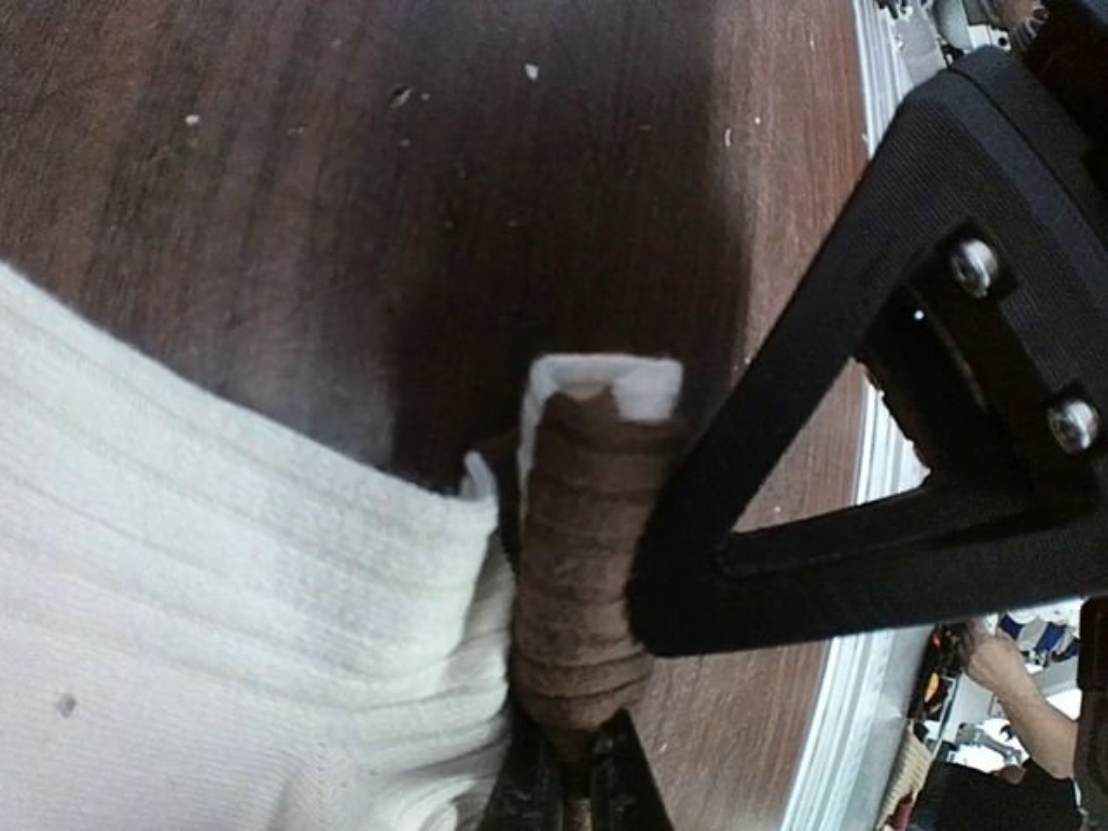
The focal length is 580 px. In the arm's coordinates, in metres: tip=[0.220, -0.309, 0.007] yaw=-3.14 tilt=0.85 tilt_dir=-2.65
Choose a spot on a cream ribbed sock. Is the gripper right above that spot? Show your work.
Cream ribbed sock: at (255, 627)
Where the gripper would land: (548, 720)
Error right in the image: about -0.050 m
Error up in the image: about 0.032 m
Image right, in the arm's axes = (cos(yaw), sin(yaw)) = (cos(-3.14), sin(-3.14)) = (-1.000, -0.002)
Image up, in the arm's axes = (-sin(yaw), cos(yaw)) = (0.002, -1.000)
Move = error right * image right + error up * image up = -0.050 * (-1.000, -0.002) + 0.032 * (0.002, -1.000) = (0.050, -0.032) m
New position = tip + move = (0.220, -0.309) + (0.050, -0.032) = (0.270, -0.341) m
Distance to move = sqrt(0.050^2 + (-0.032)^2) = 0.059 m
Lined up (within 0.02 m)? 0.059 >= 0.02, so no
